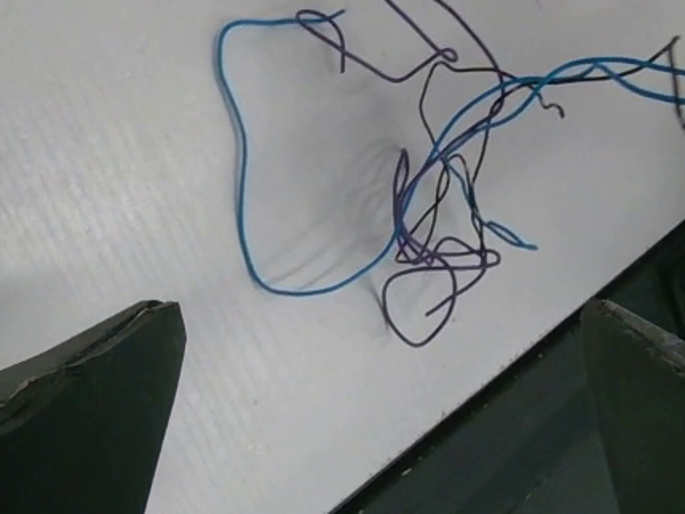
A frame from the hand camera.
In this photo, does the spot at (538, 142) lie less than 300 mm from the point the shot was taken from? no
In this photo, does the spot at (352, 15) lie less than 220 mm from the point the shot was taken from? no
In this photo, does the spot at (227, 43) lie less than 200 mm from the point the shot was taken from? no
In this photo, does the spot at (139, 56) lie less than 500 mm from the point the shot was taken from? yes
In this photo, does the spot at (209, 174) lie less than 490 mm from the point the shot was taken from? yes
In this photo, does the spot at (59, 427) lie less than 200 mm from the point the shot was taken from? yes
